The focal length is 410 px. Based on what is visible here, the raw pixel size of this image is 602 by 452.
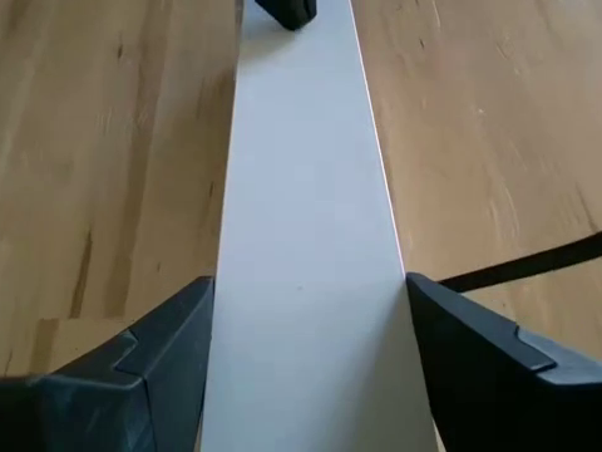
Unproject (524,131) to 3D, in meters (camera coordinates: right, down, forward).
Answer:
(0.116, -0.049, 0.219)

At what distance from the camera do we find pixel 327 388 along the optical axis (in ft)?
0.287

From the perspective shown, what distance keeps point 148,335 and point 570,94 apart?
251 millimetres

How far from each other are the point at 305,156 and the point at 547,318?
0.130 metres

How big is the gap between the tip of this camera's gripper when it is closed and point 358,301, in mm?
14

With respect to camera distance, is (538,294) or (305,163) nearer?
(305,163)

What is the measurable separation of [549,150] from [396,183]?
0.262 feet

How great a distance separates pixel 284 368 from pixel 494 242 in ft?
0.464

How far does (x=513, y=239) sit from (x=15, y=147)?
275mm

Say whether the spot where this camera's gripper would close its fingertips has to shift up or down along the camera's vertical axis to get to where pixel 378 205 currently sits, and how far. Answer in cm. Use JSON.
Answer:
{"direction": "up", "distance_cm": 2.5}

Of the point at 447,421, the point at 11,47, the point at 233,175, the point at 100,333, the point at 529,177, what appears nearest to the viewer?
the point at 447,421

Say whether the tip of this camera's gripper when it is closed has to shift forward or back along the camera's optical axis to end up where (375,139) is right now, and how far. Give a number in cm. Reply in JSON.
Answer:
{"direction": "forward", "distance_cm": 2.3}

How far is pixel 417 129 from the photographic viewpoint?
0.730 feet

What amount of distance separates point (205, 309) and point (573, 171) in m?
0.202

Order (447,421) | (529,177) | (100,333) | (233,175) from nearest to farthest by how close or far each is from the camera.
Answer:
(447,421) → (233,175) → (100,333) → (529,177)

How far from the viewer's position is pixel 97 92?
0.245 meters

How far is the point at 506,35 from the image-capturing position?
0.816 ft

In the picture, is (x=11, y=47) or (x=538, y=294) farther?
(x=11, y=47)

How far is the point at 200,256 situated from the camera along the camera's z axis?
0.196m

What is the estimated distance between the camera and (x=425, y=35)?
0.825 feet

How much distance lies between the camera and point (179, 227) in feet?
0.666

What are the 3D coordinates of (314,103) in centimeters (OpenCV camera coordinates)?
(0.4, -4.2, 14.1)

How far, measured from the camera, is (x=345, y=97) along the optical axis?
5.64 inches

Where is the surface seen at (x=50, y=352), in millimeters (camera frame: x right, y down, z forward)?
(-115, 58, 179)

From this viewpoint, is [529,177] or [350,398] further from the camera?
[529,177]

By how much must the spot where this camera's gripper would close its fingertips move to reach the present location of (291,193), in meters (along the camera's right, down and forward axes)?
(-0.006, -0.028, 0.009)

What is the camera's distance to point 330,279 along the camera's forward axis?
0.103 metres
